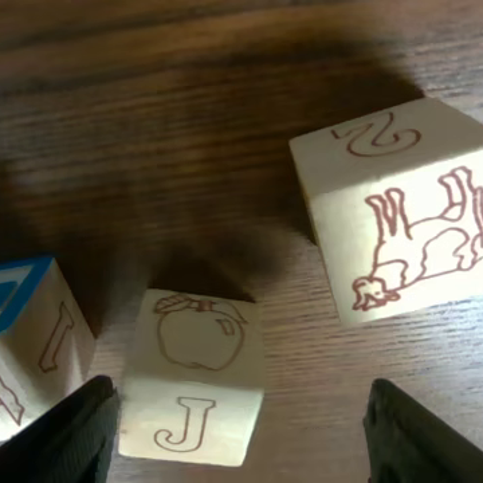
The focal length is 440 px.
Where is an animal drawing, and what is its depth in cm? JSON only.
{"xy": [432, 247], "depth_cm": 7.3}
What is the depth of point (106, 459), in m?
0.089
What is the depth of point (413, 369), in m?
0.131
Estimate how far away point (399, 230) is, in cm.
7.1
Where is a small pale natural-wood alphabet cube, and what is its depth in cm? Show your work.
Position in the image: (193, 374)
Endpoints: (126, 370), (263, 390)
Apparent span = sqrt((263 - 126)^2 + (390 - 370)^2) = 138 px
True span ≈ 2.9 cm
Depth = focal length * true span / apparent span = 440 * 2.9 / 138 = 9.2 cm
